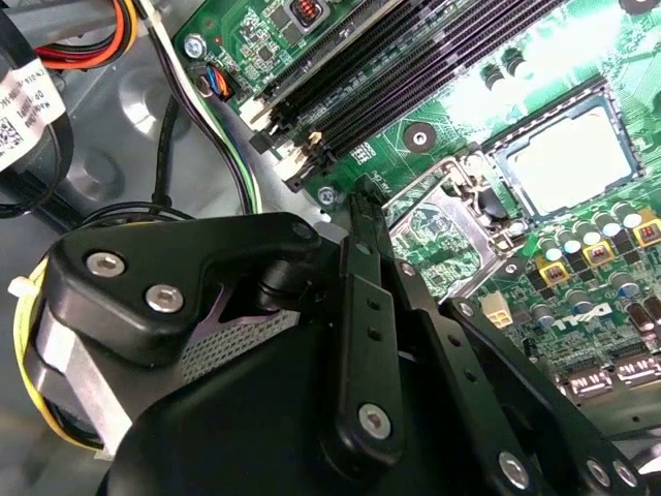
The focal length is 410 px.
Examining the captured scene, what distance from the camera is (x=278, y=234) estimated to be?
10.7 cm

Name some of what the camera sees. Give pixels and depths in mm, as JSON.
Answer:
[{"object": "cpu", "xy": [573, 157], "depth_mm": 141}]

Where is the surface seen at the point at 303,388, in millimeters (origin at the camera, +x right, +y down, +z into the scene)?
(-5, 25, 71)

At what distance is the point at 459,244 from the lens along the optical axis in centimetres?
17.7

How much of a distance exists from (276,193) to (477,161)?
85mm

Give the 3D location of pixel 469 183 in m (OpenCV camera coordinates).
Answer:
(0.053, -0.024, 0.155)

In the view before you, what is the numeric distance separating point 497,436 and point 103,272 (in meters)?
0.075

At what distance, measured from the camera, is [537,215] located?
15.9 cm

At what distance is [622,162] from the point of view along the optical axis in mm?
142

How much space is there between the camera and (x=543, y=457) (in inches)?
3.43

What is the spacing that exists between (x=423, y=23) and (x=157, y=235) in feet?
0.331

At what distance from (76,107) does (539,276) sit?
0.210 meters

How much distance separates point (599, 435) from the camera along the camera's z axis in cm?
9.1

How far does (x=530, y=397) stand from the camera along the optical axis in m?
0.097

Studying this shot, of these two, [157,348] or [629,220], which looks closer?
[157,348]

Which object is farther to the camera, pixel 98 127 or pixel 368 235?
pixel 98 127

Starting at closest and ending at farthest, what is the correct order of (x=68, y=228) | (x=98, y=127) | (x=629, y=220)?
(x=629, y=220), (x=98, y=127), (x=68, y=228)

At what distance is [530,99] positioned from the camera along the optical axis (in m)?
0.138
